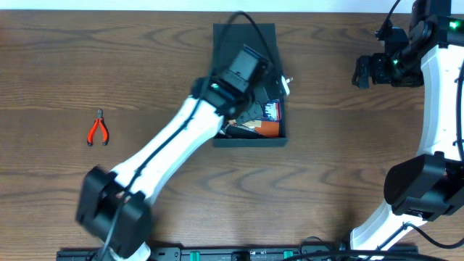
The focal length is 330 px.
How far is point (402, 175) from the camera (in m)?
0.50
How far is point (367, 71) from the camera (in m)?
0.70
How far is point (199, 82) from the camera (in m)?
0.54
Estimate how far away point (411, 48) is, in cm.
56.6
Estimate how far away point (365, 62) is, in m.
0.70
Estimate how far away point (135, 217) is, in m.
0.41
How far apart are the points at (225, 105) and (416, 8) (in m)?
0.41
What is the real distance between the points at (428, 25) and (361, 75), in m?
0.19
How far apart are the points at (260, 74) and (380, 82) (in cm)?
26.5
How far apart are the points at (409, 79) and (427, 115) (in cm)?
20.8
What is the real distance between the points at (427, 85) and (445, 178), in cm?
14.8
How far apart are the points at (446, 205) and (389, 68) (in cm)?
29.6
